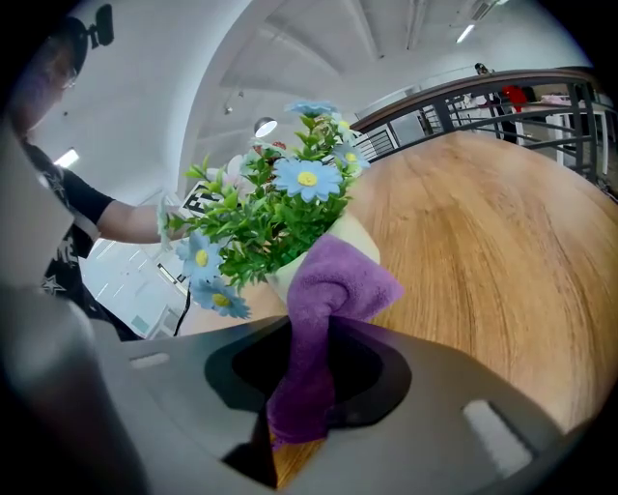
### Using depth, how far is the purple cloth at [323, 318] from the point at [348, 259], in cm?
4 centimeters.

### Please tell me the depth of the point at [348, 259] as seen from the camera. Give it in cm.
10 centimeters.

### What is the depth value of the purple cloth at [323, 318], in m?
0.09 meters.

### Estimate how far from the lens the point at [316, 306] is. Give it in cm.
9 centimeters.

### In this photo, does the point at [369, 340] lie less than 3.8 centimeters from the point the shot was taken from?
Nope.

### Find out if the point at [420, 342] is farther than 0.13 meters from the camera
Nope.

